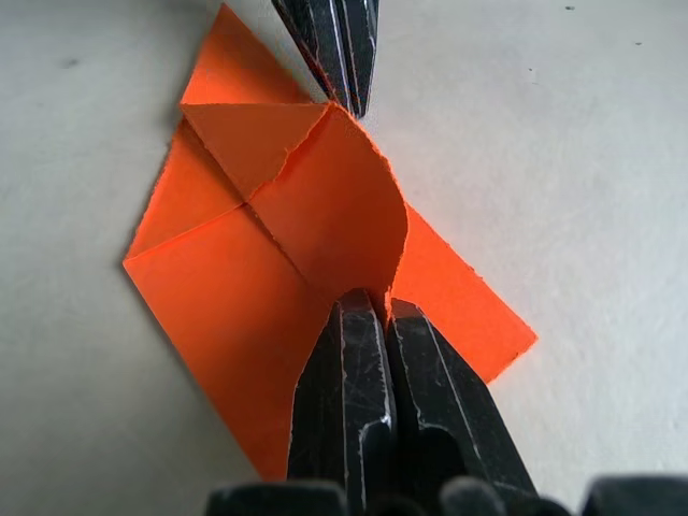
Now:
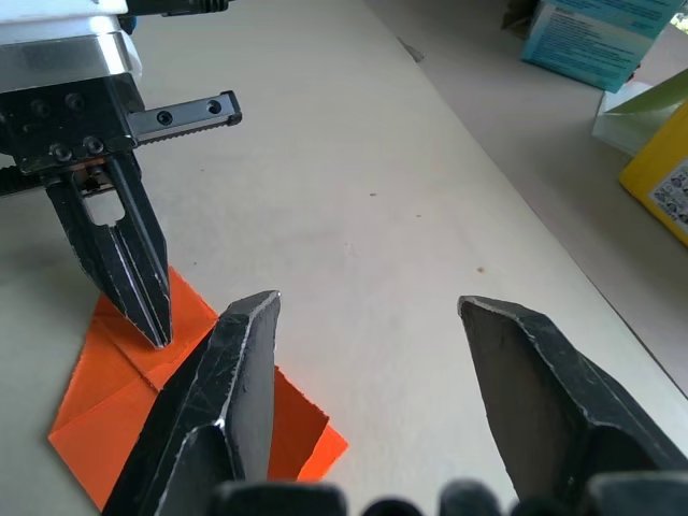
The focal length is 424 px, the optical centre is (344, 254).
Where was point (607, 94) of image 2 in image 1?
out of view
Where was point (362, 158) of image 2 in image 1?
out of view
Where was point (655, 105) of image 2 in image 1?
out of view
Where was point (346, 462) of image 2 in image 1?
[530, 363]
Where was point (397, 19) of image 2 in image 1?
out of view
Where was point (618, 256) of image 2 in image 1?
out of view
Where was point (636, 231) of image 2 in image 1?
out of view
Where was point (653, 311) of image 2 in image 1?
out of view
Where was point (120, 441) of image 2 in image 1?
[216, 283]
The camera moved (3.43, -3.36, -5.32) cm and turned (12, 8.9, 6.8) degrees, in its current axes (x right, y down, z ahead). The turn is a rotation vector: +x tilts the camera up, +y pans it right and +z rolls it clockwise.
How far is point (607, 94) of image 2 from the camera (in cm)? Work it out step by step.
Match in image 1: out of view, so can't triangulate
Estimated depth ≈ 35.9 cm
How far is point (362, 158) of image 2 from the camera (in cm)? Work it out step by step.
Match in image 1: out of view, so can't triangulate
Estimated depth ≈ 26.5 cm
